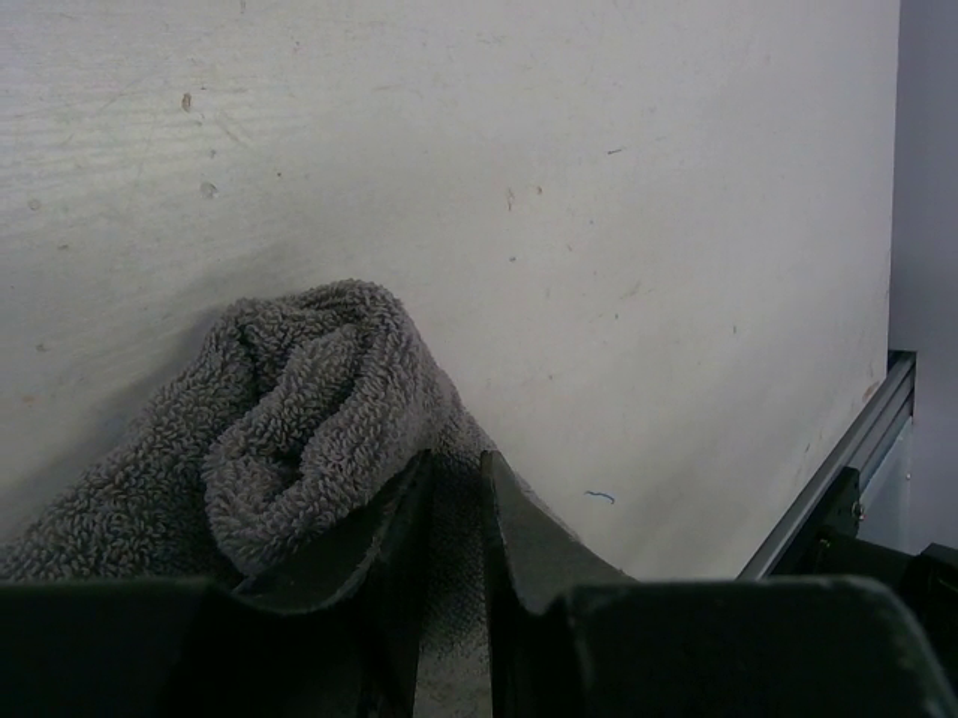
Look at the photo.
Could you estimate how far the grey towel seen at (310, 395) is from the fingertips of the gripper? -> 44mm
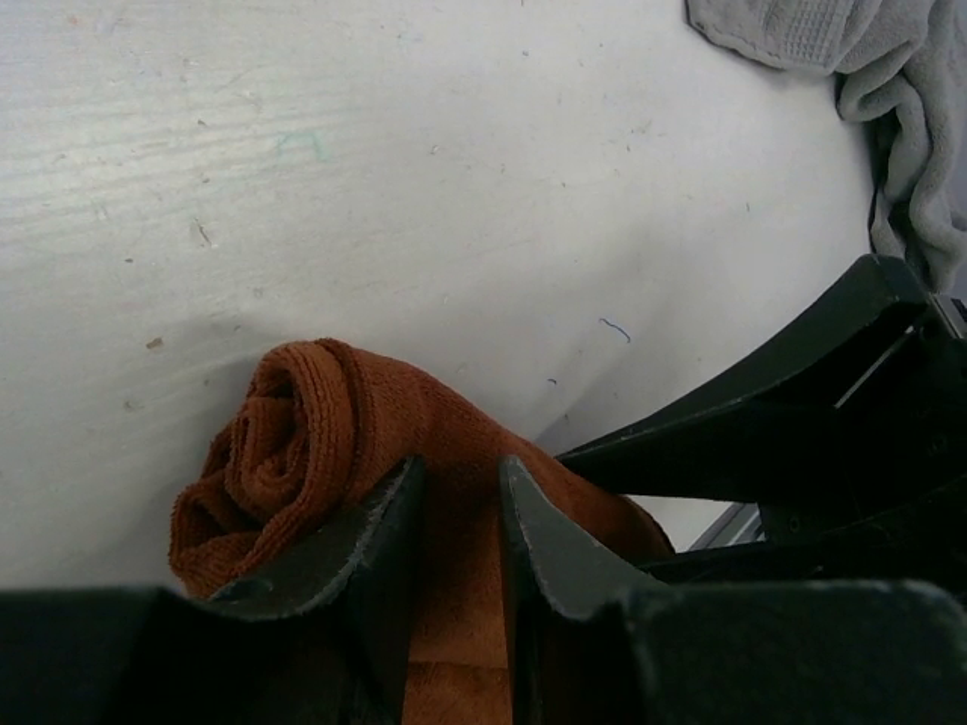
Could you estimate how far the brown cloth seen at (330, 416) is from the fingertips of the gripper? -> 38mm
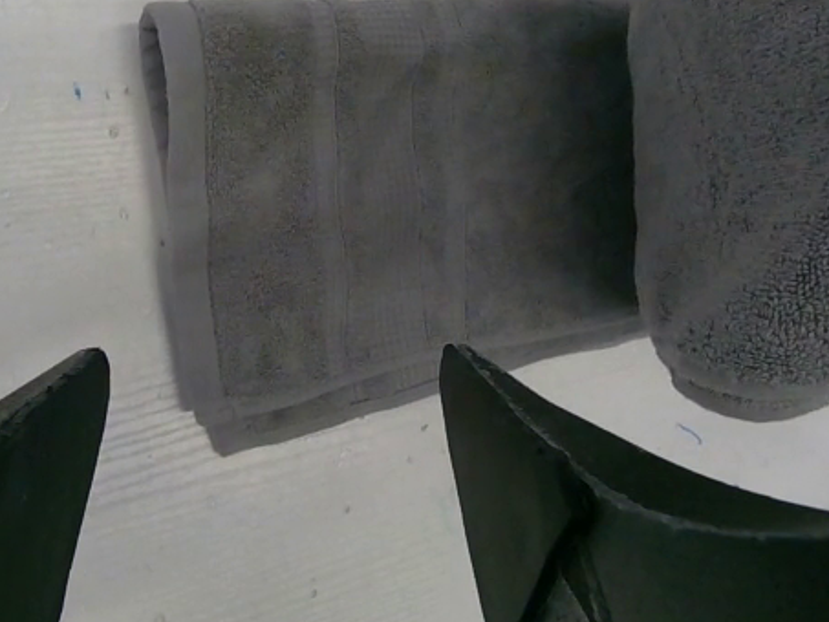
Could you estimate how far the grey towel seen at (399, 176) is from the fingertips of the gripper? -> 171mm
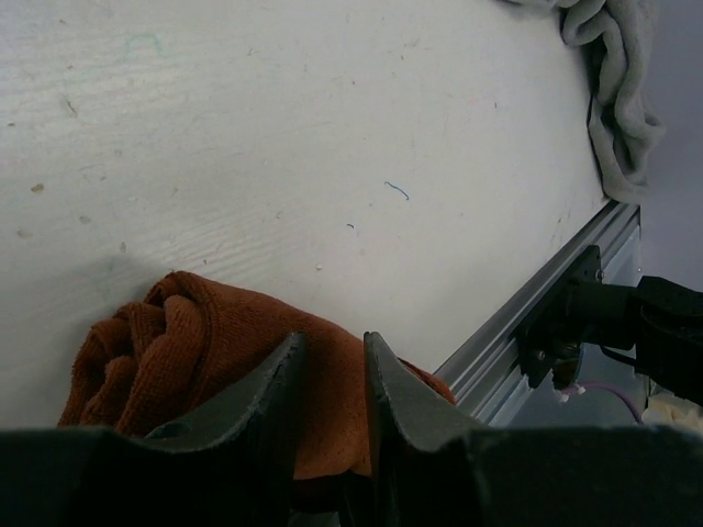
Could you estimate how far the brown cloth seen at (149, 362) is from the fingertips of the gripper? -> 58mm
